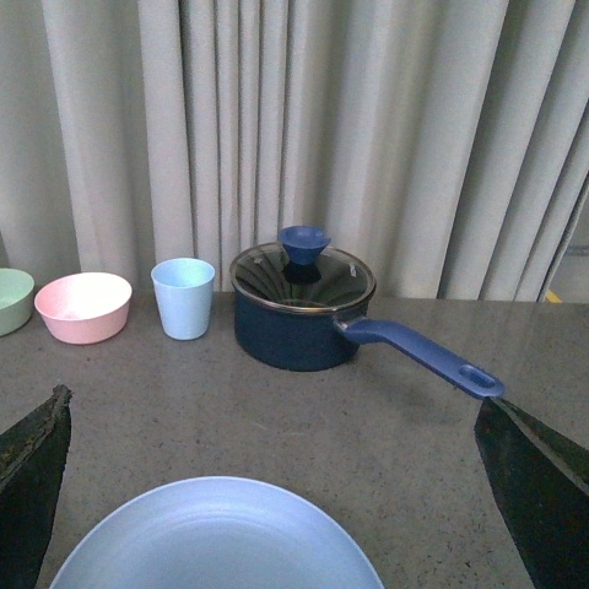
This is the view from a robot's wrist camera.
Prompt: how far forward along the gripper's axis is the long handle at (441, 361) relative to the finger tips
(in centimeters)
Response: 25.2 centimeters along the approach axis.

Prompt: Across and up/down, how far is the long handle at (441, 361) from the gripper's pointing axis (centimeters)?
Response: Go 16.8 centimeters right and 17.8 centimeters down.

